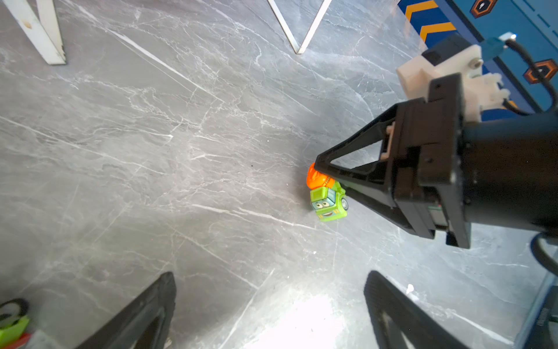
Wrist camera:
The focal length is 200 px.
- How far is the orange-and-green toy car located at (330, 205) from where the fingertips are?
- 0.104 m.
